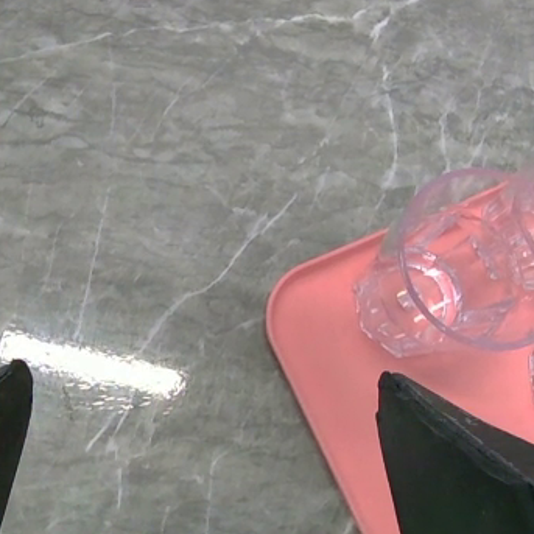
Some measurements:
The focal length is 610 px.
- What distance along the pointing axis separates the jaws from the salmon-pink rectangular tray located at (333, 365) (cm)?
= 11.3
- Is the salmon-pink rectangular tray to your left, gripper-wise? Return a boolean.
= false
